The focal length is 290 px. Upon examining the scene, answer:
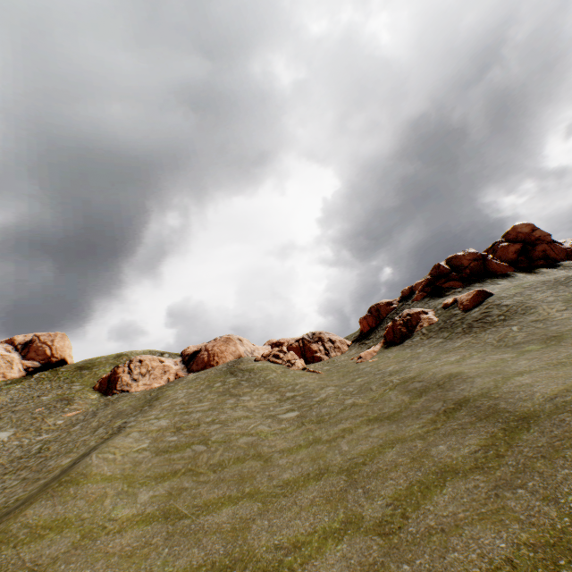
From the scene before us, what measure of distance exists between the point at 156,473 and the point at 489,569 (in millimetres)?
13710

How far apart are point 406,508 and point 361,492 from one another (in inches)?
66.9

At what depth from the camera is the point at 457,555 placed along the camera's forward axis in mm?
5598

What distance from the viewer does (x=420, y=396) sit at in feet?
46.7

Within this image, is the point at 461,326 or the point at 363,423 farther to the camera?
the point at 461,326

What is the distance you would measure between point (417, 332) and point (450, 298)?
6497 millimetres

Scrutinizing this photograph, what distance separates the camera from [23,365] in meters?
61.8

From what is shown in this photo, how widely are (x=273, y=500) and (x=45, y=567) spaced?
6.97 meters

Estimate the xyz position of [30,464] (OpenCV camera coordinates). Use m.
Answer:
(-19.87, 13.88, 22.27)

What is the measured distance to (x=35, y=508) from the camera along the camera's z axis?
11.3m

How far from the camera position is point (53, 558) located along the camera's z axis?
8.82 meters

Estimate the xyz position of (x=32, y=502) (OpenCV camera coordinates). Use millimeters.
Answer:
(-10638, 9100, 12008)

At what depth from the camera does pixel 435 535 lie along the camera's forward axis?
6230 mm

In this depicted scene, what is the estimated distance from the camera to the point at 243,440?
629 inches

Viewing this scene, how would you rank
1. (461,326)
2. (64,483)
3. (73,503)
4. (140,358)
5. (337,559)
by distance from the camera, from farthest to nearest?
(140,358)
(461,326)
(64,483)
(73,503)
(337,559)

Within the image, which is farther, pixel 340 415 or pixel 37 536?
pixel 340 415

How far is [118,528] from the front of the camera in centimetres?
985

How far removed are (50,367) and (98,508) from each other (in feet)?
234

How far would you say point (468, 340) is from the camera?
70.4 feet

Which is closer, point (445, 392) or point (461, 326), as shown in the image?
point (445, 392)

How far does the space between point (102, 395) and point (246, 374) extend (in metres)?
27.4

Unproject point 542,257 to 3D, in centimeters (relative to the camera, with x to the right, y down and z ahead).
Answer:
(3372, -369, 3753)

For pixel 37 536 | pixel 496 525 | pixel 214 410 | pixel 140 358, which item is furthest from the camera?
pixel 140 358
